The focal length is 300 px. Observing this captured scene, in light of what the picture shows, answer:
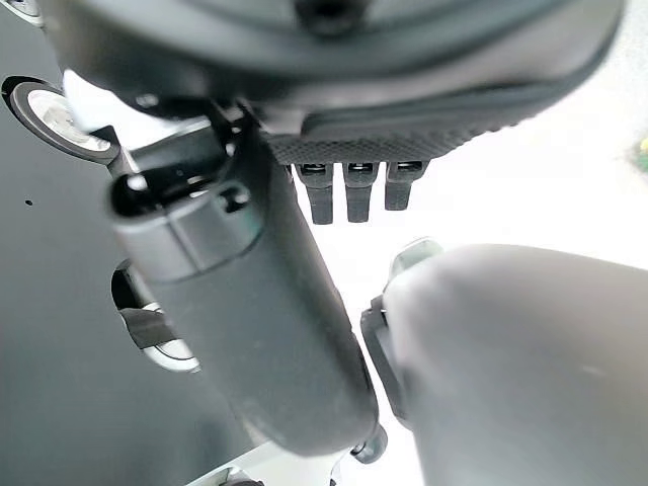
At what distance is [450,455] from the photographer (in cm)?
7.7

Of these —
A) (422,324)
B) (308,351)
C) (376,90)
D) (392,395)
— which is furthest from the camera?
(392,395)

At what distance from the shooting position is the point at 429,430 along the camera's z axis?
85 mm

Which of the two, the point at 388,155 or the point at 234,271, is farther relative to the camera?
the point at 388,155

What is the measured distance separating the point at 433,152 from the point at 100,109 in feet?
0.237

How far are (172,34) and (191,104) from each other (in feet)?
0.040

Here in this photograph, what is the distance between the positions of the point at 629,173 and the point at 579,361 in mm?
455

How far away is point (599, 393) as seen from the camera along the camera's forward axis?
6.7cm

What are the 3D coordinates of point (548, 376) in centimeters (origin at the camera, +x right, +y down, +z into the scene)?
(5.7, 3.1, 7.7)

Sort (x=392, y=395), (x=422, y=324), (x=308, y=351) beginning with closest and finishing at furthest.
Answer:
1. (x=308, y=351)
2. (x=422, y=324)
3. (x=392, y=395)

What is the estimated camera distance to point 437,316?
11.2cm

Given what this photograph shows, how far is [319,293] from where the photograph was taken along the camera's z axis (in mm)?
74

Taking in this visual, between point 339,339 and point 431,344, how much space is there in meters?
0.040

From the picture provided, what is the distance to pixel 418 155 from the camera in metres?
0.083

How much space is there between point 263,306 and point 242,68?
0.043m

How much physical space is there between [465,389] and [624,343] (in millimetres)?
40

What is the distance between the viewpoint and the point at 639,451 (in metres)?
0.056

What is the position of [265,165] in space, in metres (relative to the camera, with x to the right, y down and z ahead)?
(-0.012, -0.018, 0.064)

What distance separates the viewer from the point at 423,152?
8.0 cm

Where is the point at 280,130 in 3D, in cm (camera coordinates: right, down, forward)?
(-0.9, -2.5, 6.4)

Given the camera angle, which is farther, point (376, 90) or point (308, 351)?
point (308, 351)

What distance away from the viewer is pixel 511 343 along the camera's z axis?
0.090 meters

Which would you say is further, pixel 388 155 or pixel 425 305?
pixel 425 305
